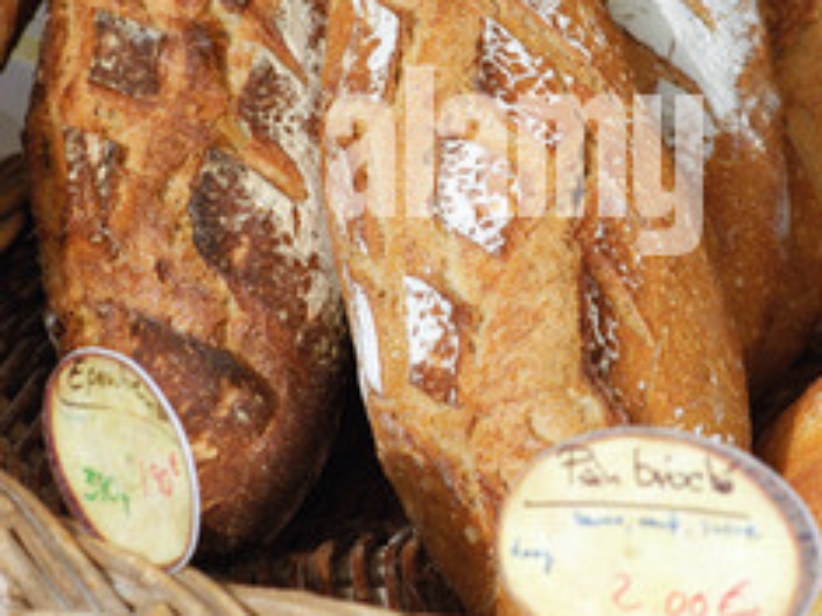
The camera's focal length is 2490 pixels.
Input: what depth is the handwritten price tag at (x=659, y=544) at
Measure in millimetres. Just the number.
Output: 597
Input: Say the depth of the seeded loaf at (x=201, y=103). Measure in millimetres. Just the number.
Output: 781
